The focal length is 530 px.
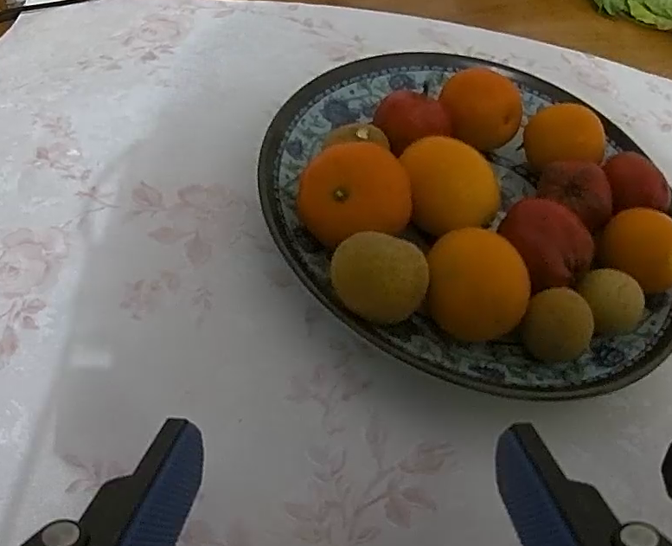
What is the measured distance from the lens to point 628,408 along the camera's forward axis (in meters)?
0.16

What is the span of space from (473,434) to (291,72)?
0.19 meters

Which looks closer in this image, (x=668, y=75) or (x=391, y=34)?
(x=391, y=34)

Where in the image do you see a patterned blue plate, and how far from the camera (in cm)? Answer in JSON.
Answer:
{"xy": [667, 340], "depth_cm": 15.3}

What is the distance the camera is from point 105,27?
0.28 meters

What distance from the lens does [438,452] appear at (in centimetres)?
14.5

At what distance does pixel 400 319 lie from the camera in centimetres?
14.8

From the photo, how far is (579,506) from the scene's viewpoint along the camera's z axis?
8.0cm

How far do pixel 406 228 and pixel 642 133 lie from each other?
0.18 metres

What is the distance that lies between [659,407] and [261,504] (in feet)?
0.45

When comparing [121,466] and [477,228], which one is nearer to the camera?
[121,466]

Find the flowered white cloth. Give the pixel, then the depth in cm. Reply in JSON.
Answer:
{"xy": [41, 254], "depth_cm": 17.2}

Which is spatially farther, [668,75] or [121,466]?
[668,75]

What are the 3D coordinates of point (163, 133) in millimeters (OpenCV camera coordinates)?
(-75, -60, 216)

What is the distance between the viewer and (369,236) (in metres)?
0.15

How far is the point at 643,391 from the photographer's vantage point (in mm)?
162

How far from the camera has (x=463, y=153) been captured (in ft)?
0.56

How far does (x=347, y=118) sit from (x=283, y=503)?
155mm

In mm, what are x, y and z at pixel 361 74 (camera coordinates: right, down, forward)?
(11, -89, 226)
